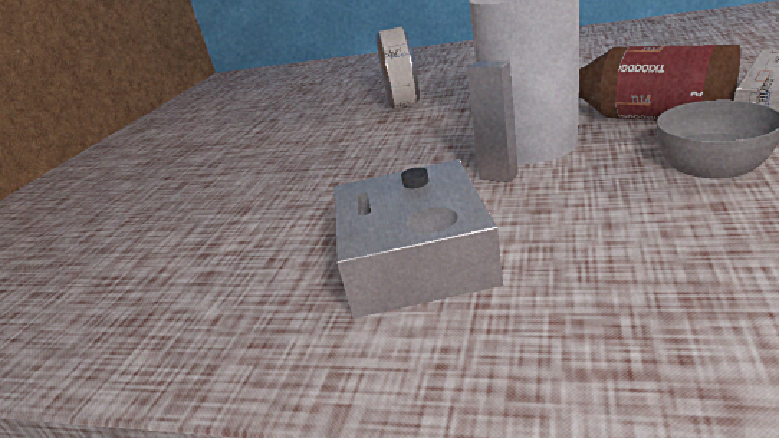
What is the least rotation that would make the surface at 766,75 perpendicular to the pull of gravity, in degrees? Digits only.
0

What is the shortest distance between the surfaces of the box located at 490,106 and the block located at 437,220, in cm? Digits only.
4.6

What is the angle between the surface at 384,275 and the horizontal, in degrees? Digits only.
90

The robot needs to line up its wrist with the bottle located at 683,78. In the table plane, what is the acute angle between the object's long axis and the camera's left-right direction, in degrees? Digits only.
37

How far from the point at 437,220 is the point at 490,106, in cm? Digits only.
11.9

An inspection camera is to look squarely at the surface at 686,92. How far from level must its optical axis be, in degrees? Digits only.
6

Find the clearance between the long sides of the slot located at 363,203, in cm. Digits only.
0.8

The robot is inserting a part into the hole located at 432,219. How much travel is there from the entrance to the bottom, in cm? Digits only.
1.3

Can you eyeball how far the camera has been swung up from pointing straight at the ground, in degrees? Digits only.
62

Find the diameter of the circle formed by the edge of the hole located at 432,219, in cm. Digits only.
3.0

